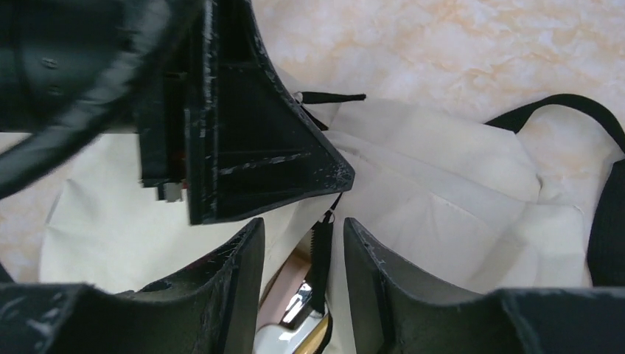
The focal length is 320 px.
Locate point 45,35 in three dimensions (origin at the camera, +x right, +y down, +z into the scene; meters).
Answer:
(-0.085, -0.046, 0.100)

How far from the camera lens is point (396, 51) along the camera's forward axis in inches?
14.32

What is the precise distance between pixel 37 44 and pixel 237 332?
4.27 inches

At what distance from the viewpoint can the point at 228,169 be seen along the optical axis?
0.129 m

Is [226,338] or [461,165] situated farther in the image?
[461,165]

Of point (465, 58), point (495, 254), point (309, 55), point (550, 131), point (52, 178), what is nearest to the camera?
point (495, 254)

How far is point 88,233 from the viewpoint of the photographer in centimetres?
26.0

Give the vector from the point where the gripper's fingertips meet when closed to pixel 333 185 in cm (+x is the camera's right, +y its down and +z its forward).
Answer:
(1.5, -1.7, 1.7)

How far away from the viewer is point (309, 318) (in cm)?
20.1

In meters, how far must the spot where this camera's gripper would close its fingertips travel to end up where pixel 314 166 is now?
0.028

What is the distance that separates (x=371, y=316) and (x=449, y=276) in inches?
5.52

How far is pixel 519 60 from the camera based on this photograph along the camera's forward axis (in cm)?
33.2

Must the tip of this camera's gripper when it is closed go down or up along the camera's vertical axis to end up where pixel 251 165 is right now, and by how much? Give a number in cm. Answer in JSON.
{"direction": "up", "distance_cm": 2.6}

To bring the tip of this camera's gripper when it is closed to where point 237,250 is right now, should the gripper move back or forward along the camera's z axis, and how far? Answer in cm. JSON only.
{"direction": "back", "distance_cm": 4.9}

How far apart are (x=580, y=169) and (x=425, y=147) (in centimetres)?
17.2

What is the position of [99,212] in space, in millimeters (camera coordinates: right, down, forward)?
(-176, 27, 259)

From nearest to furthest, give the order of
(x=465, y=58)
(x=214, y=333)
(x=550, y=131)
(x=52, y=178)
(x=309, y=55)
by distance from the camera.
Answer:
(x=214, y=333), (x=550, y=131), (x=465, y=58), (x=309, y=55), (x=52, y=178)

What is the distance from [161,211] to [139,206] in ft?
0.064

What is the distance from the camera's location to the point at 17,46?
0.323ft

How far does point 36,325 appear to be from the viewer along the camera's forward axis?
31 mm

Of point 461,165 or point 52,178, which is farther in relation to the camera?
point 52,178

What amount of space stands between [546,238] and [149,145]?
0.235 meters

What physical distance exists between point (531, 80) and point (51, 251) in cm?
47.4

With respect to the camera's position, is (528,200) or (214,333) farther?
(528,200)

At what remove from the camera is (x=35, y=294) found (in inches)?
1.29

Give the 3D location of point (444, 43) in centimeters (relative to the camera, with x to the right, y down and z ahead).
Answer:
(14.7, -15.1, 35.4)

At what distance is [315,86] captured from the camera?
0.375 metres
